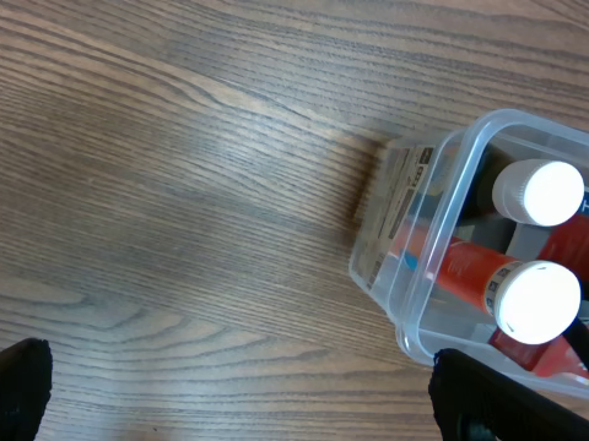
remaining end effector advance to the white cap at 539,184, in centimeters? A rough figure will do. 9
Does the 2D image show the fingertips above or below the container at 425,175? below
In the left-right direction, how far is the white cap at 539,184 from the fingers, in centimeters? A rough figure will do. 13 to the right
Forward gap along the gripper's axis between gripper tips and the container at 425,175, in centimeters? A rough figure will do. 13
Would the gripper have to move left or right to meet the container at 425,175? right
